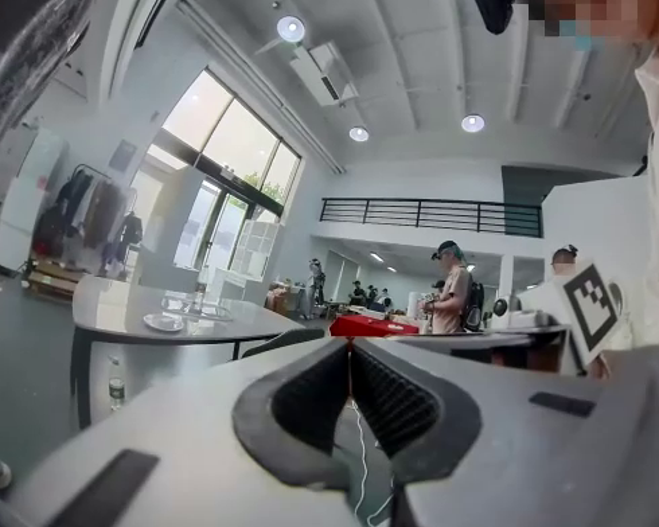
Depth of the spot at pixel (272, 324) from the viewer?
119 centimeters
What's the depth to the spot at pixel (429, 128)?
478 centimeters
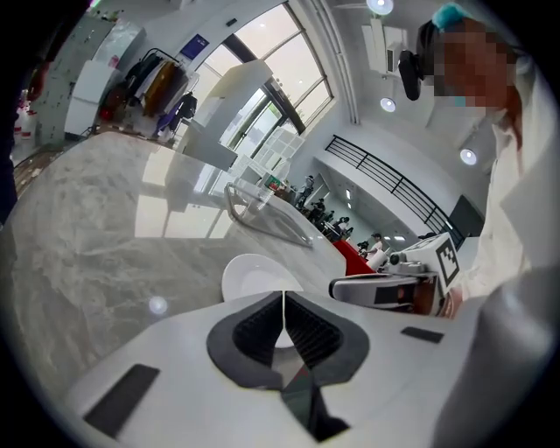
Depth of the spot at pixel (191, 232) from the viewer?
18 centimeters
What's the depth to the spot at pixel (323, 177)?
601 centimeters
